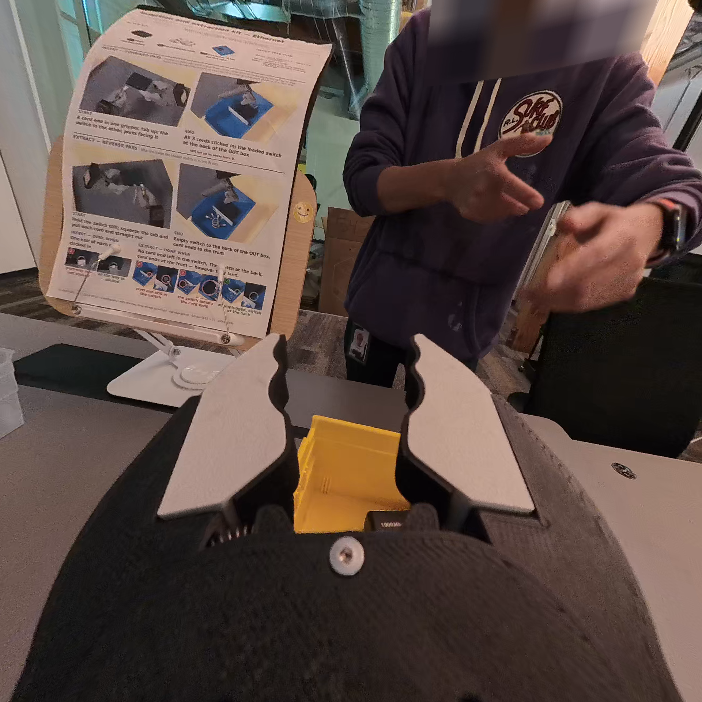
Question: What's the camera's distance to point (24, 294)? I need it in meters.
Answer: 2.33 m

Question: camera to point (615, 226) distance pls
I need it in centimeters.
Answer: 29 cm

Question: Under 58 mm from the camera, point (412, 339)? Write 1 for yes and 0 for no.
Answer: 0

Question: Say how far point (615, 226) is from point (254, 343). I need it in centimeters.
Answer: 41 cm

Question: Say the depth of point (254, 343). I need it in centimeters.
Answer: 37 cm

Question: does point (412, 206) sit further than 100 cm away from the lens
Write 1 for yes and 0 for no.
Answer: 0

